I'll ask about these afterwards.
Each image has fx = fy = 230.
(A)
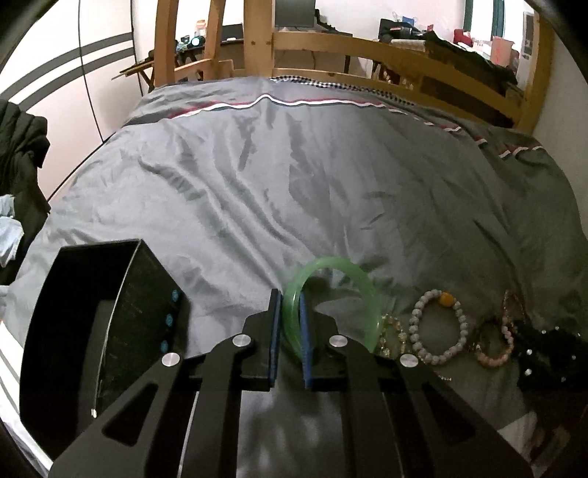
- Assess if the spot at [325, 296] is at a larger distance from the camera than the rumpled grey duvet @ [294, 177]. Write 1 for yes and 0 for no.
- 0
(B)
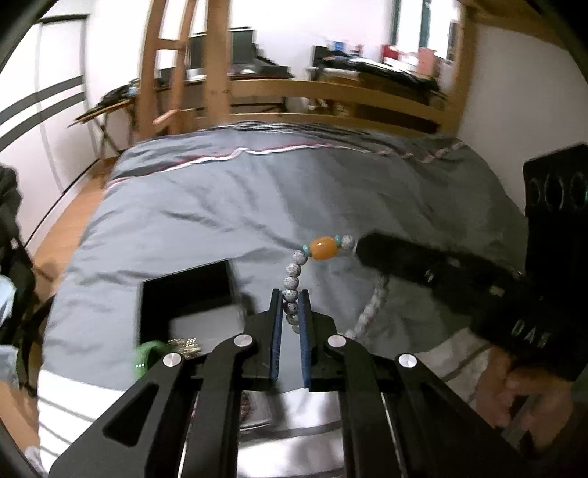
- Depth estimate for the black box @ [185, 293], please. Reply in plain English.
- Around 25.0 cm.
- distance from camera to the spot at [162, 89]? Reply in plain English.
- Roughly 116.1 cm from the viewpoint.
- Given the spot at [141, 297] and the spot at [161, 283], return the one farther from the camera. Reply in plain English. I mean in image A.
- That would be the spot at [161, 283].
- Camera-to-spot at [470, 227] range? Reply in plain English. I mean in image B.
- Somewhere near 39.9 cm.
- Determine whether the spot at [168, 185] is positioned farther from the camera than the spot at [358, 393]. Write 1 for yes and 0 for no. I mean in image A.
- 1
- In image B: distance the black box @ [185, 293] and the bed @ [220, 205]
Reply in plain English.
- approx 18.5 cm
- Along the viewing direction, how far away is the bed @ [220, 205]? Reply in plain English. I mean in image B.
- 38.3 cm, roughly.
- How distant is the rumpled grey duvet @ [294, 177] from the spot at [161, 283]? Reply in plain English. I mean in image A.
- Roughly 15.9 cm.
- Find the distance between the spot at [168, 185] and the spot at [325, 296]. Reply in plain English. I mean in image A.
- It comes to 20.8 cm.
